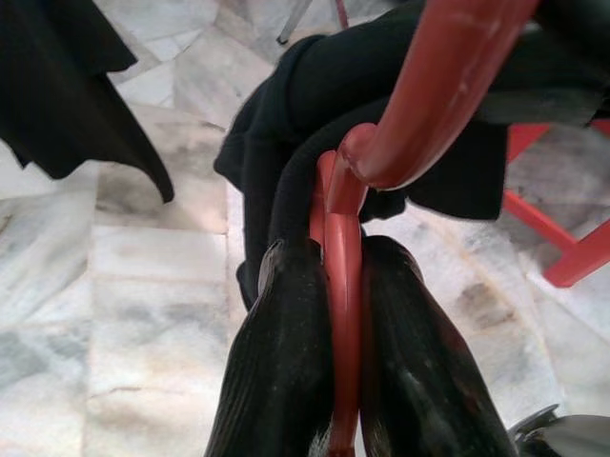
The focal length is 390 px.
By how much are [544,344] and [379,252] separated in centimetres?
88.4

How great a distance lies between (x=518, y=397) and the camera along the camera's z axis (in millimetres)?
753

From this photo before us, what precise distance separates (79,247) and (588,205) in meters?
1.178

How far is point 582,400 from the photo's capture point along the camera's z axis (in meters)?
0.750

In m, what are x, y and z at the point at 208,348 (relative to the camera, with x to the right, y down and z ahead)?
(-0.205, 0.244, 0.785)

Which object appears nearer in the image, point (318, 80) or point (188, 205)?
point (318, 80)

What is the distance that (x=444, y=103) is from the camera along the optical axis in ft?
0.185

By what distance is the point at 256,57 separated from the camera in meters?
1.096

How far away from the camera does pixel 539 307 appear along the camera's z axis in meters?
0.817

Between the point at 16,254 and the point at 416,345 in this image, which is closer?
the point at 416,345

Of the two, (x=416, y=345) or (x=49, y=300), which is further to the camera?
(x=49, y=300)

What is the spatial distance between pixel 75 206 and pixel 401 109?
1.024 metres

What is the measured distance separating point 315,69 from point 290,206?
4.0 cm

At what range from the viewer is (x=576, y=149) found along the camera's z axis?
0.962 m

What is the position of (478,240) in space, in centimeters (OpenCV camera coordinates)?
(38.3, 2.6, 87.5)

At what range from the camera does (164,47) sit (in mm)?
1115

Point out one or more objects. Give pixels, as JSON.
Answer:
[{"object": "red hanger", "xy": [342, 315]}]

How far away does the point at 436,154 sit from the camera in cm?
6.2
